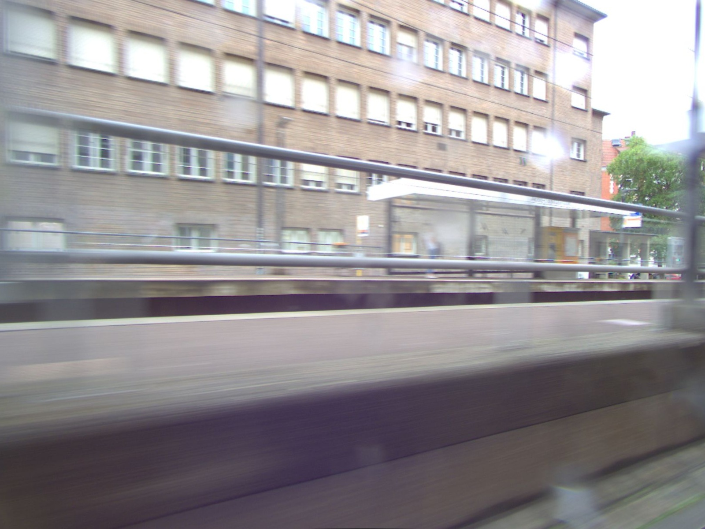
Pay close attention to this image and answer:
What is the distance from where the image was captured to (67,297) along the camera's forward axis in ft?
4.78

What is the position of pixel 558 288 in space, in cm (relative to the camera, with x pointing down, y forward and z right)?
(79, 1486, 714)

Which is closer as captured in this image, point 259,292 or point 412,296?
point 259,292

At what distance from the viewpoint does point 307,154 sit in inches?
72.1

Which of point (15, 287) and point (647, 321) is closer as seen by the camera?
point (15, 287)

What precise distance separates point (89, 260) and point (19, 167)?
0.40 m

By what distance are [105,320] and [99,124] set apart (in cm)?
220

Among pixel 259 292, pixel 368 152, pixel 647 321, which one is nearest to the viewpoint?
pixel 368 152

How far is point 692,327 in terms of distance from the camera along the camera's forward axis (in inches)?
130

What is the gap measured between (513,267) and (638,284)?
1567cm

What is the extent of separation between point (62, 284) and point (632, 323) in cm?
407

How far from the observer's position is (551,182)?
27777mm

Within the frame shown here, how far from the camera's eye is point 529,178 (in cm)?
2681

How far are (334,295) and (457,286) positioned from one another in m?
3.71

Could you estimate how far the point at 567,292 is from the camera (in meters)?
16.4

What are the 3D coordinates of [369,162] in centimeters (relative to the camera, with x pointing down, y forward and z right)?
(-44, 197, 8)

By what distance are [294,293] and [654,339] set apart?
8.70m

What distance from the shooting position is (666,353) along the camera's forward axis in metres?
2.97

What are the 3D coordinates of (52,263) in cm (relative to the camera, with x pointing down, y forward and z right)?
(0, 131, -89)

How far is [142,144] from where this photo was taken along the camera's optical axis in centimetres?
147

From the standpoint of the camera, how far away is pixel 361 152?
1.92m

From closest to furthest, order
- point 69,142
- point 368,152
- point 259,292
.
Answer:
1. point 69,142
2. point 368,152
3. point 259,292

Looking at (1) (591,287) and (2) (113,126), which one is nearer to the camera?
(2) (113,126)
